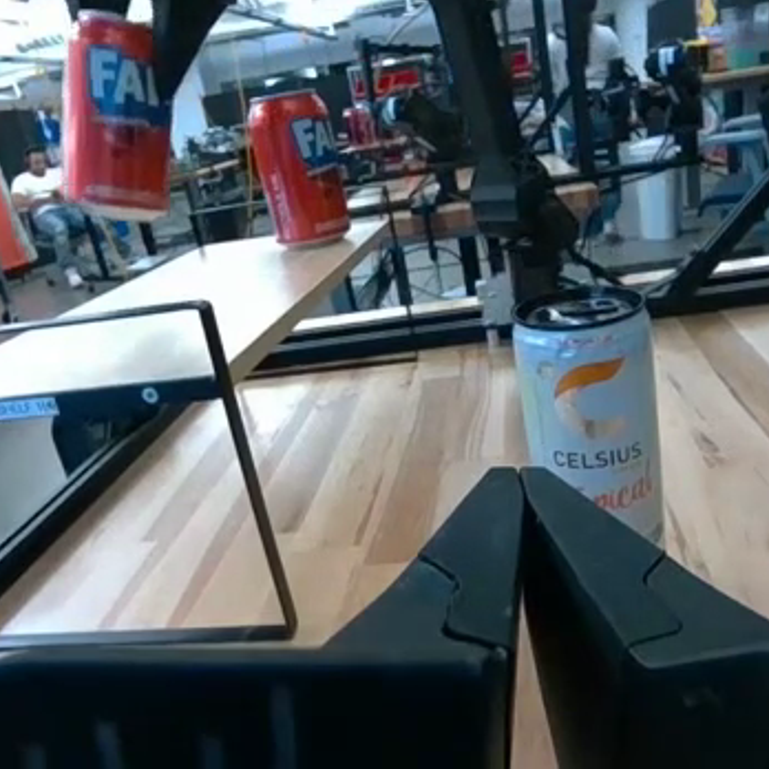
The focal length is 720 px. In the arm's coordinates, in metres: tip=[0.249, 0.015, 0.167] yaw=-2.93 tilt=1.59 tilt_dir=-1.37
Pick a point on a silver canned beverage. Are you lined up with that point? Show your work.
Silver canned beverage: at (582, 345)
Where the gripper would land if lowered vertically: below the image
Gap right in the image ≈ 0.035 m
Gap up in the image ≈ 0.172 m
Image right, in the arm's axes = (cos(yaw), sin(yaw)) = (cos(-2.93), sin(-2.93)) = (-0.978, -0.210)
Image up, in the arm's axes = (-sin(yaw), cos(yaw)) = (0.210, -0.978)
Move = gap right × image right + gap up × image up = 0.035 × (-0.978, -0.210) + 0.172 × (0.210, -0.978) = (0.002, -0.176) m
Goal = tip + move = (0.249, 0.015) + (0.002, -0.176) = (0.251, -0.161) m
Distance to move = √(0.002² + (-0.176)²) = 0.176 m
Lined up (within 0.02 m)? 0.176 ≥ 0.02, so no
